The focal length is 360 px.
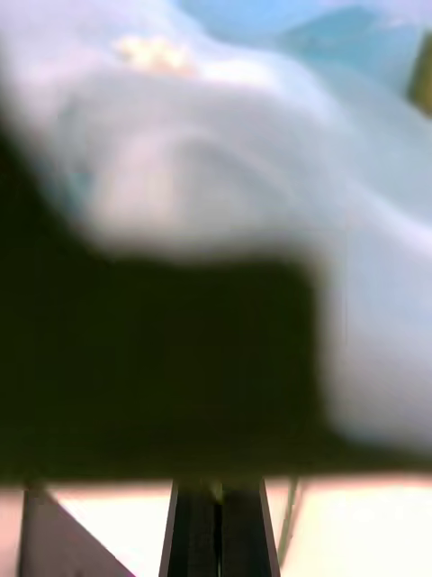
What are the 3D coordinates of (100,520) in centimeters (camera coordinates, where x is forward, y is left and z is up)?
(51.2, 16.3, -33.8)

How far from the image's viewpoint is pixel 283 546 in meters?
0.313

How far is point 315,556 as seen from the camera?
0.293 m

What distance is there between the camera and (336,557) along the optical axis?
28.2cm

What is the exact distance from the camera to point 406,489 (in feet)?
0.830

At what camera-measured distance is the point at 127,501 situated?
47.3cm

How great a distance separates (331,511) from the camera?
0.287 metres

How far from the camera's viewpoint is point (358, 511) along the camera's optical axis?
27.3 cm

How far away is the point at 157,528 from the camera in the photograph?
0.428m

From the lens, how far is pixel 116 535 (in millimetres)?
482

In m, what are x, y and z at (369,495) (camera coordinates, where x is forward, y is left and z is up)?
(0.269, -0.122, -0.158)
